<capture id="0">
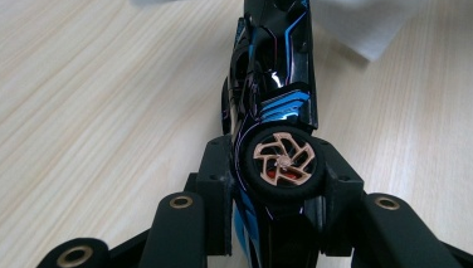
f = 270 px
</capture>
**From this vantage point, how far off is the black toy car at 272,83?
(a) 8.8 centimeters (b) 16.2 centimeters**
a

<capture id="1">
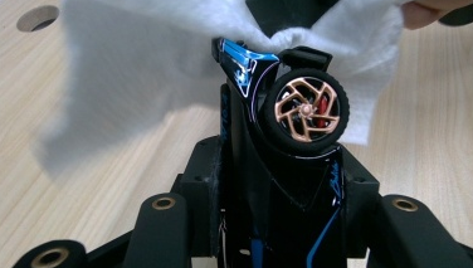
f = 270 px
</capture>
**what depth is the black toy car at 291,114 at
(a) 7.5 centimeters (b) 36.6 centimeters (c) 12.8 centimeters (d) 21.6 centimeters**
a

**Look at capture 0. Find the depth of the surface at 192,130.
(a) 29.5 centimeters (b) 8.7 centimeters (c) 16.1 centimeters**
c

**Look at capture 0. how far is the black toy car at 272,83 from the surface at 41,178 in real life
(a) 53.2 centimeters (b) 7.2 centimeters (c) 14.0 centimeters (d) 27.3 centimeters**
c

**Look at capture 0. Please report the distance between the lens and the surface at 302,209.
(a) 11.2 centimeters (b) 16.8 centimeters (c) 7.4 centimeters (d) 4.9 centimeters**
c

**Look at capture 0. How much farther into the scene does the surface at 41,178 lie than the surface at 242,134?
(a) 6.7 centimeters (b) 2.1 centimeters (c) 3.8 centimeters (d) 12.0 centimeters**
a

